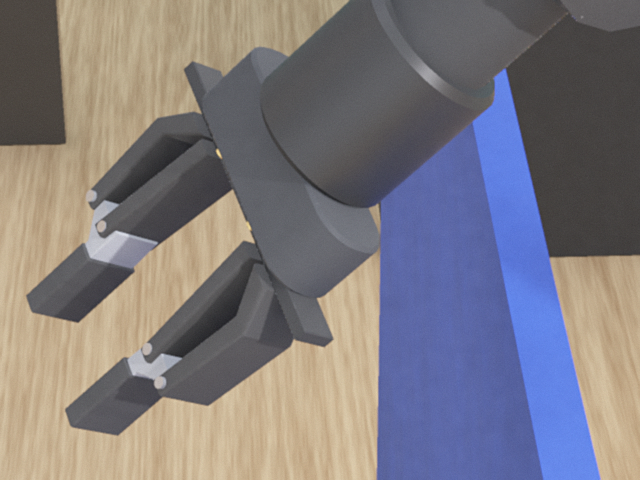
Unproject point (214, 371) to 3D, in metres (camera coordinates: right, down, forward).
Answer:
(-0.038, 0.048, 0.830)

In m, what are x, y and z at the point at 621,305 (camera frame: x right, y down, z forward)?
(0.356, 0.077, 2.693)

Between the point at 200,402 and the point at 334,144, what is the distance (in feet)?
0.40

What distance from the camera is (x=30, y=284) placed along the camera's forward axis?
2731 mm

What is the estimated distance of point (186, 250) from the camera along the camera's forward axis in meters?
2.79

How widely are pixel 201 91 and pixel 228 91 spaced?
0.03 m

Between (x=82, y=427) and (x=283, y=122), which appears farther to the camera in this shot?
(x=82, y=427)

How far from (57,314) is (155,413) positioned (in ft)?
5.33

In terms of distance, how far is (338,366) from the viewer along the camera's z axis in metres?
2.59

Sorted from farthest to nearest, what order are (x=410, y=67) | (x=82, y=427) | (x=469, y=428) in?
(x=469, y=428), (x=82, y=427), (x=410, y=67)

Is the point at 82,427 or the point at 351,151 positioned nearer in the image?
the point at 351,151

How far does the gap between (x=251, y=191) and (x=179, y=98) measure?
2315 millimetres

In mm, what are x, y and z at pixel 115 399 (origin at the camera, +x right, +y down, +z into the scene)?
(-77, 60, 858)

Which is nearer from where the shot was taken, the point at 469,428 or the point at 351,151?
the point at 351,151

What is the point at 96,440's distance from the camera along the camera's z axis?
2.47m

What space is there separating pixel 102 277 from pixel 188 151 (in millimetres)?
72

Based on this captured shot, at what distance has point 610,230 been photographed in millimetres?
2759

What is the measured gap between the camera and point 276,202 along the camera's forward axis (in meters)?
0.81

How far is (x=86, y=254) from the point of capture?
877 millimetres

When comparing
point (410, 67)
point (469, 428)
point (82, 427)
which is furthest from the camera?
point (469, 428)

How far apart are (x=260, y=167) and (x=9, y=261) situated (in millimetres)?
1989

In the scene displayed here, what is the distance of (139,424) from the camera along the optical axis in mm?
2496

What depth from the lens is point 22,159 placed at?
2.98 meters
